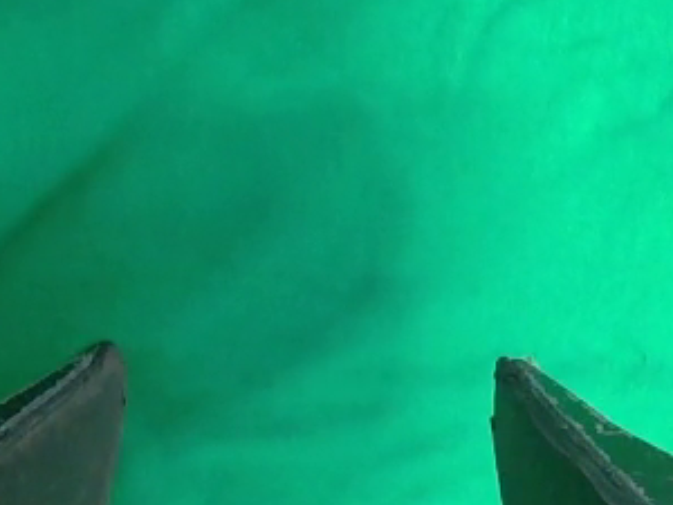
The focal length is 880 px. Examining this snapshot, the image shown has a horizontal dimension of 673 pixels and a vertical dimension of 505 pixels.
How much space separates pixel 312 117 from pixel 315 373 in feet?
0.169

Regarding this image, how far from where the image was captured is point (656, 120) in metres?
0.220

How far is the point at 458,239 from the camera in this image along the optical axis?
191 mm

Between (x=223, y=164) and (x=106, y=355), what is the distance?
0.125 feet

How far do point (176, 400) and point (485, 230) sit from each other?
78mm

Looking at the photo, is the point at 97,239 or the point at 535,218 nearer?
the point at 97,239

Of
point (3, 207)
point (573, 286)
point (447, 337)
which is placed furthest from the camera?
point (573, 286)

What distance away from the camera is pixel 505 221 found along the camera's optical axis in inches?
7.78

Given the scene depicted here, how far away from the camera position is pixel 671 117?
22.4cm

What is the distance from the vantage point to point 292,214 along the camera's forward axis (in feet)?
0.538

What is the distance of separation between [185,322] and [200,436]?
0.024 meters

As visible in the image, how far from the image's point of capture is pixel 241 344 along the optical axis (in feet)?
0.543

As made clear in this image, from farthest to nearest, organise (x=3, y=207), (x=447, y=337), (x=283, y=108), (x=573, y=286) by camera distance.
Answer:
(x=573, y=286) > (x=447, y=337) > (x=283, y=108) > (x=3, y=207)

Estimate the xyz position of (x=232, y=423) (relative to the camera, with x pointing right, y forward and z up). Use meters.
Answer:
(-0.020, 0.168, -0.033)

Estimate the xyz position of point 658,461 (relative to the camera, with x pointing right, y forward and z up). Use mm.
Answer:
(36, 97, -23)

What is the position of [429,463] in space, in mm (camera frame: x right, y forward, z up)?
(22, 204, -49)

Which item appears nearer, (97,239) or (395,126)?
(97,239)

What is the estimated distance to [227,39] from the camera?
0.482 feet

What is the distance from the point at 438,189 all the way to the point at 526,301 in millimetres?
43

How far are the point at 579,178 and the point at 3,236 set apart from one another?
13.3 centimetres

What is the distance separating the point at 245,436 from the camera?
0.561ft

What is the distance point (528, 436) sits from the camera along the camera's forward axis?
0.122 m

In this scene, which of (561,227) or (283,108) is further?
(561,227)
